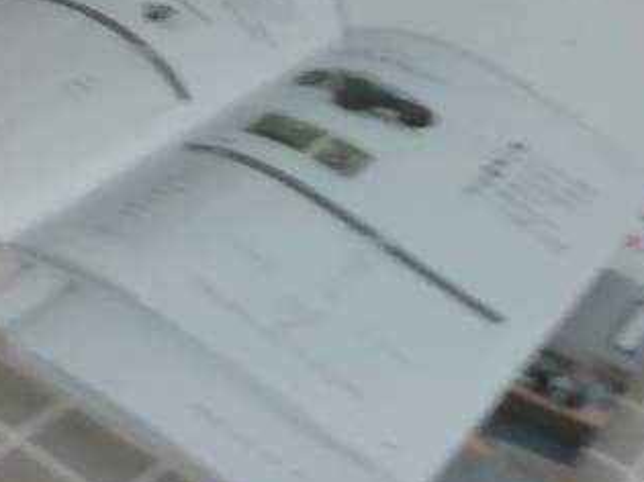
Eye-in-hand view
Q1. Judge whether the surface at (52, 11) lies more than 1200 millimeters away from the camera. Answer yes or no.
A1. No.

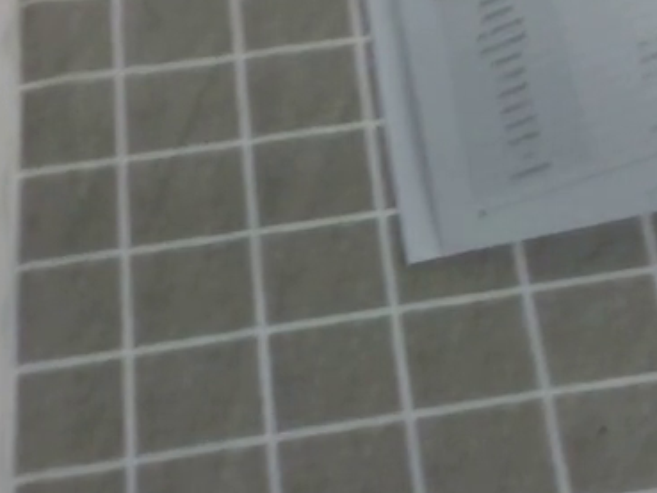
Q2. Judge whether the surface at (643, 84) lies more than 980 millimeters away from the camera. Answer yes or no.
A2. No.

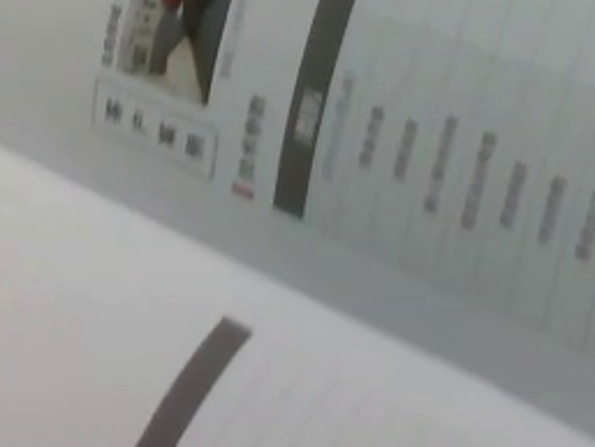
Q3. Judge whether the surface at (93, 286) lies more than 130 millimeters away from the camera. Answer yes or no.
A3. Yes.

